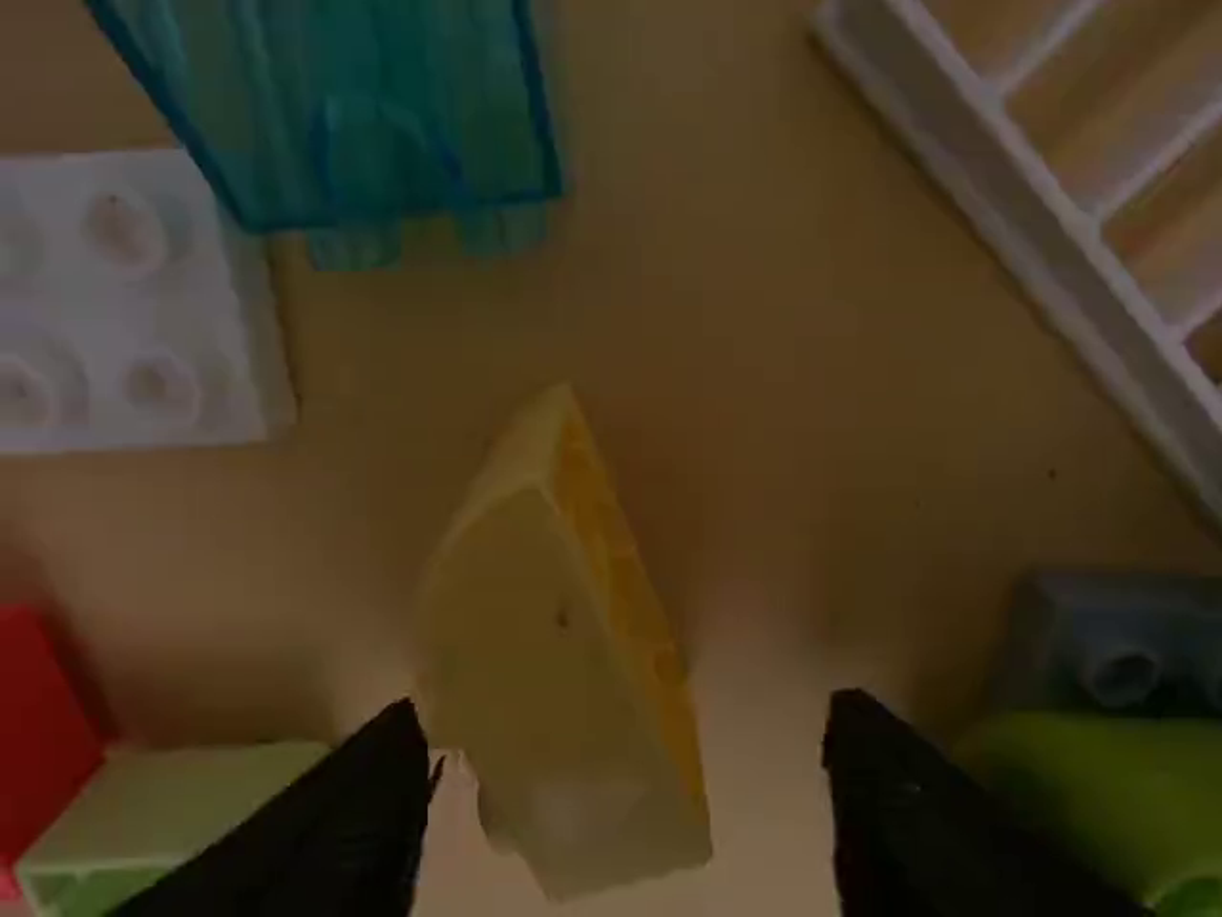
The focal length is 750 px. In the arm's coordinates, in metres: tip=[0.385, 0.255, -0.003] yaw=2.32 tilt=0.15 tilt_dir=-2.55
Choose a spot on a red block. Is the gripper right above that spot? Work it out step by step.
Red block: at (48, 736)
Where the gripper would land: (631, 736)
Gap right in the picture ≈ -0.079 m
Gap up in the picture ≈ -0.003 m
Picture right, in the arm's axes = (cos(yaw), sin(yaw)) = (cos(2.32), sin(2.32)) = (-0.681, 0.732)
Picture up, in the arm's axes = (-sin(yaw), cos(yaw)) = (-0.732, -0.681)
Move = gap right × picture right + gap up × picture up = -0.079 × (-0.681, 0.732) + (-0.003) × (-0.732, -0.681) = (0.056, -0.056) m
Goal = tip + move = (0.385, 0.255) + (0.056, -0.056) = (0.441, 0.199) m
Distance to move = √(0.056² + (-0.056)²) = 0.079 m
Lined up (within 0.02 m)? 0.079 ≥ 0.02, so no
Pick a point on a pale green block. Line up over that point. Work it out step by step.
Pale green block: at (155, 807)
Where the gripper would land: (631, 736)
Gap right in the picture ≈ -0.065 m
Gap up in the picture ≈ -0.012 m
Picture right, in the arm's axes = (cos(yaw), sin(yaw)) = (cos(2.32), sin(2.32)) = (-0.681, 0.732)
Picture up, in the arm's axes = (-sin(yaw), cos(yaw)) = (-0.732, -0.681)
Move = gap right × picture right + gap up × picture up = -0.065 × (-0.681, 0.732) + (-0.012) × (-0.732, -0.681) = (0.053, -0.039) m
Goal = tip + move = (0.385, 0.255) + (0.053, -0.039) = (0.438, 0.216) m
Distance to move = √(0.053² + (-0.039)²) = 0.066 m
Lined up before the move (within 0.02 m)? 0.066 ≥ 0.02, so no
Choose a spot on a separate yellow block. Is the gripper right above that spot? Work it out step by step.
Separate yellow block: at (554, 677)
Where the gripper would land: (631, 736)
Gap right in the picture ≈ -0.008 m
Gap up in the picture ≈ 0.022 m
Picture right, in the arm's axes = (cos(yaw), sin(yaw)) = (cos(2.32), sin(2.32)) = (-0.681, 0.732)
Picture up, in the arm's axes = (-sin(yaw), cos(yaw)) = (-0.732, -0.681)
Move = gap right × picture right + gap up × picture up = -0.008 × (-0.681, 0.732) + 0.022 × (-0.732, -0.681) = (-0.011, -0.021) m
Goal = tip + move = (0.385, 0.255) + (-0.011, -0.021) = (0.374, 0.234) m
Distance to move = √((-0.011)² + (-0.021)²) = 0.024 m
Lined up (within 0.02 m)? 0.024 ≥ 0.02, so no
